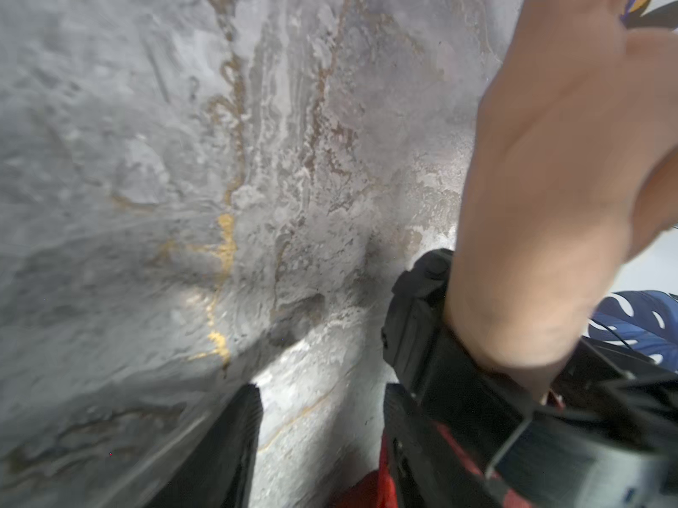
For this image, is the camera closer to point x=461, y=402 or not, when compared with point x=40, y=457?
no

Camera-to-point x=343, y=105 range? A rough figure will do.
9 centimeters

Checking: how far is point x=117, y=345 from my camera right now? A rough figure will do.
6 centimeters

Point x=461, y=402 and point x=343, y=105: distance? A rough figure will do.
9 centimeters

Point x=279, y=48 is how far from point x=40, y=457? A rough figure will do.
10 centimeters

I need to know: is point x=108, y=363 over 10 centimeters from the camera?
no

